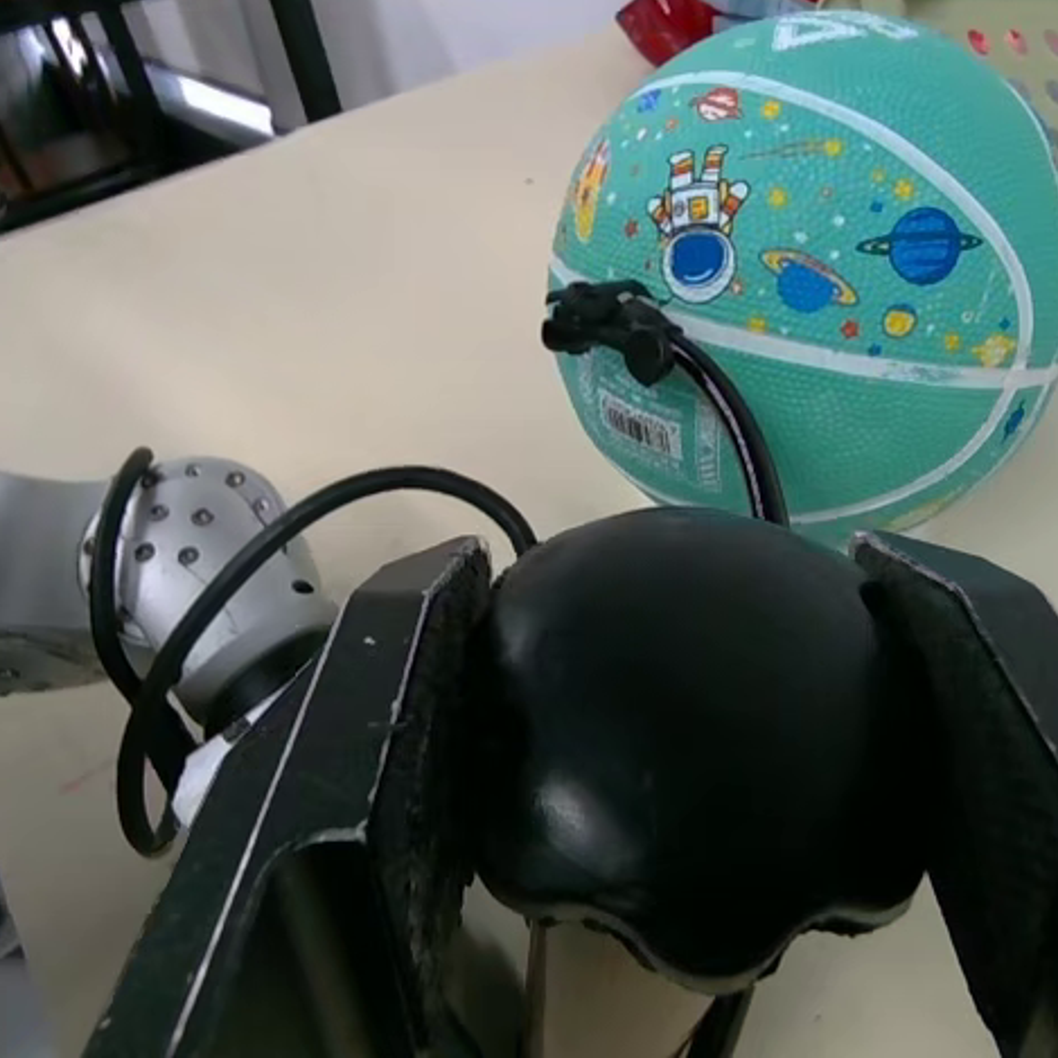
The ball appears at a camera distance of 7.9 in.
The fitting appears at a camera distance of 8.2 in.
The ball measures 5.3 in across.
